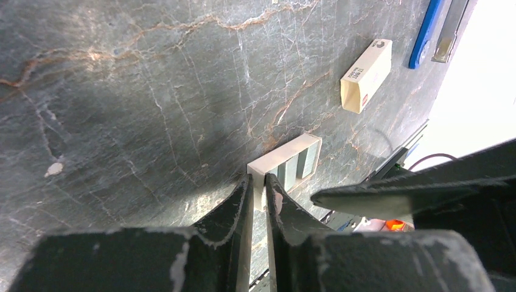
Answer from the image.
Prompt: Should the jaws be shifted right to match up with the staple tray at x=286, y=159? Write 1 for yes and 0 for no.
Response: 1

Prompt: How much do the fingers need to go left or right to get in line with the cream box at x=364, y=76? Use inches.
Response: 3.0 in right

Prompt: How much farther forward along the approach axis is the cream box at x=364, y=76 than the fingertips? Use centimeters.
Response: 7.9 cm

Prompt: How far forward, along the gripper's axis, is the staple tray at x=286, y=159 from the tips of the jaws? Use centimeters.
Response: 1.2 cm

